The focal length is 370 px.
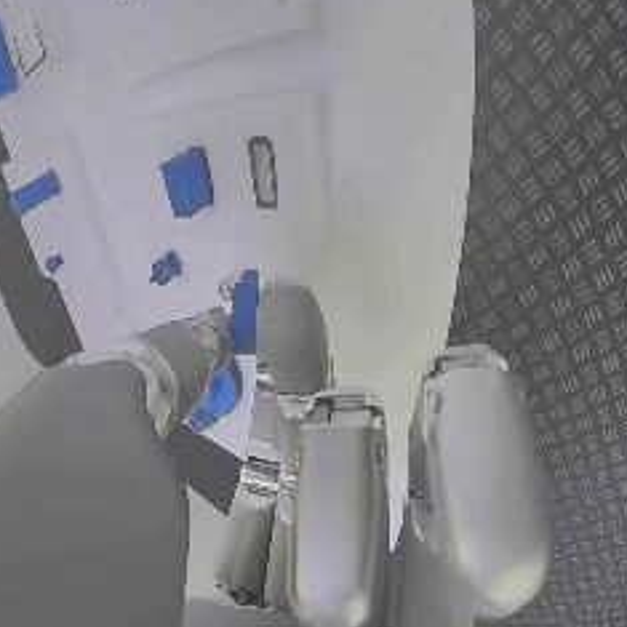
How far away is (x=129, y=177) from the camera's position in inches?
7.51

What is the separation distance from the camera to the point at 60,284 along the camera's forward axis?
11.99 inches

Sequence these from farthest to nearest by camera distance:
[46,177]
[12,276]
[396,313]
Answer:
1. [12,276]
2. [46,177]
3. [396,313]

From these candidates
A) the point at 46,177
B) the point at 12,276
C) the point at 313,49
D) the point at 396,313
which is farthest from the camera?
the point at 12,276

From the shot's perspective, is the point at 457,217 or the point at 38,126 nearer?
the point at 457,217

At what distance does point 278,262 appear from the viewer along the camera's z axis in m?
0.17

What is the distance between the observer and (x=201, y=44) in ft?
0.42

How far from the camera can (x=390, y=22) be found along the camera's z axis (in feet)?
0.34

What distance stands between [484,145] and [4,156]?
40.5 cm

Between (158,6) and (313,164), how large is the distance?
3.35 inches

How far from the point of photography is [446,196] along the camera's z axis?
0.12 m

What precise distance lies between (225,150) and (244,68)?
30 millimetres

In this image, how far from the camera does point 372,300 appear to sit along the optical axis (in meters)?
0.15

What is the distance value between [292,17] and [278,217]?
6.3 centimetres

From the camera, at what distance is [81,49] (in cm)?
16.0

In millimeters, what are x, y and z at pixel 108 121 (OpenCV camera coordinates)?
(-110, -94, 178)

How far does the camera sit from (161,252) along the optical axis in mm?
211

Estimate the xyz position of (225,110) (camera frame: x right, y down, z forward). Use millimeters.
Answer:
(-32, -67, 139)

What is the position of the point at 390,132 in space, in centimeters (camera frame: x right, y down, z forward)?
(2.8, -4.8, 12.0)

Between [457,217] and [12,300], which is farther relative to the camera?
[12,300]

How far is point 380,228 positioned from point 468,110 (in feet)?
0.15

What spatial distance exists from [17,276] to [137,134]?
402 mm

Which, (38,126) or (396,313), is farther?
(38,126)
